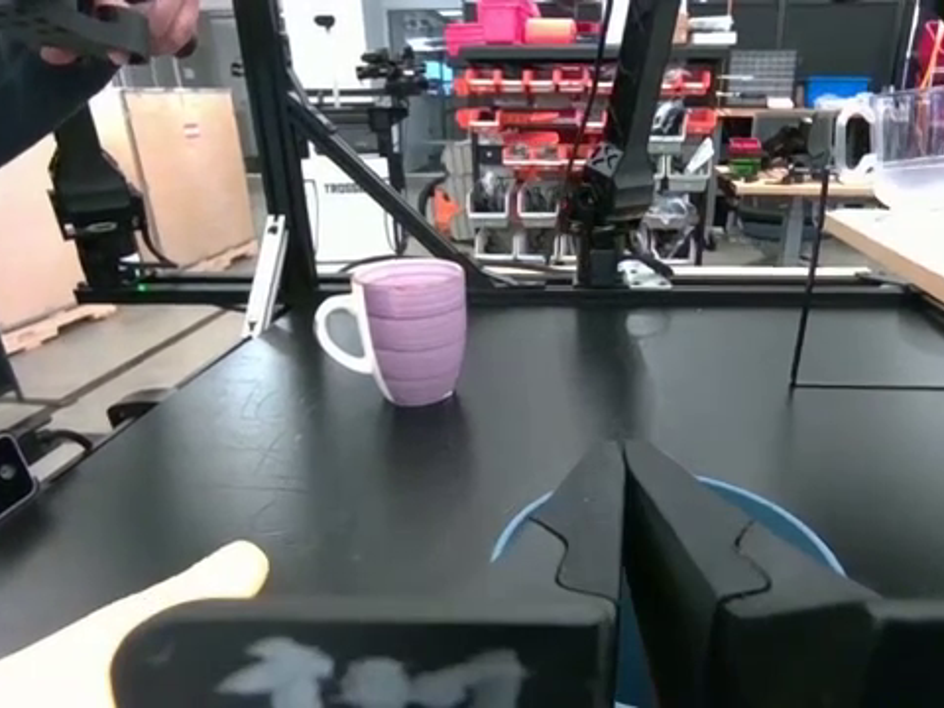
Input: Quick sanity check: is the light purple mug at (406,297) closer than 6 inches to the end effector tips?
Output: No
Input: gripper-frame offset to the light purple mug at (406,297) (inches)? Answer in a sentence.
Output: It's 4.9 inches to the left, 2.8 inches down and 14.3 inches forward.
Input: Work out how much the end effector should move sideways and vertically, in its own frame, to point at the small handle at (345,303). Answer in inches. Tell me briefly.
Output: You'd move 7.0 inches to the left and 3.2 inches down.
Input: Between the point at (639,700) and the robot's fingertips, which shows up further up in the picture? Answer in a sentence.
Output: The robot's fingertips are further up in the picture.
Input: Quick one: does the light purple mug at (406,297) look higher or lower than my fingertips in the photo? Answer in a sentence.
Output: The light purple mug at (406,297) is higher in the photo.
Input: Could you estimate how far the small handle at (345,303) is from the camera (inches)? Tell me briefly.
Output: Close to 19.8 inches.
